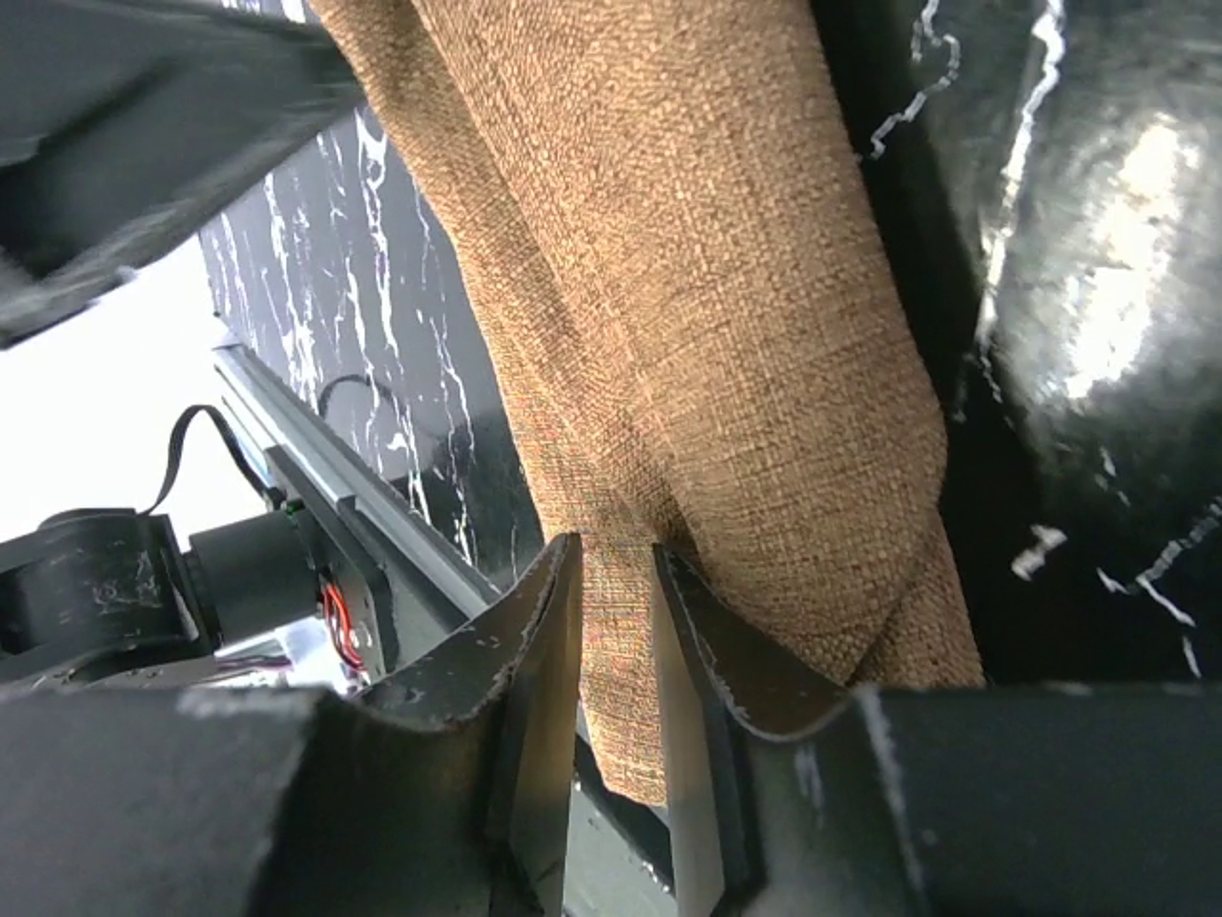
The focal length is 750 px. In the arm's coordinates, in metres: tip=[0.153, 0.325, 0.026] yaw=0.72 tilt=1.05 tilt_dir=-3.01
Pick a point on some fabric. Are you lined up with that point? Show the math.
Fabric: pixel (634, 167)
Going straight down, the gripper lands at: (611, 563)
Error right in the picture ≈ 0.021 m
Error up in the picture ≈ 0.072 m
Picture right, in the arm's axes = (cos(yaw), sin(yaw)) = (cos(0.72), sin(0.72)) = (0.752, 0.659)
Picture up, in the arm's axes = (-sin(yaw), cos(yaw)) = (-0.659, 0.752)
Move = error right × picture right + error up × picture up = 0.021 × (0.752, 0.659) + 0.072 × (-0.659, 0.752) = (-0.032, 0.068) m
New position = tip + move = (0.153, 0.325) + (-0.032, 0.068) = (0.121, 0.393) m
Length of the move = √((-0.032)² + 0.068²) = 0.075 m
Lined up (within 0.02 m)? 0.075 ≥ 0.02, so no
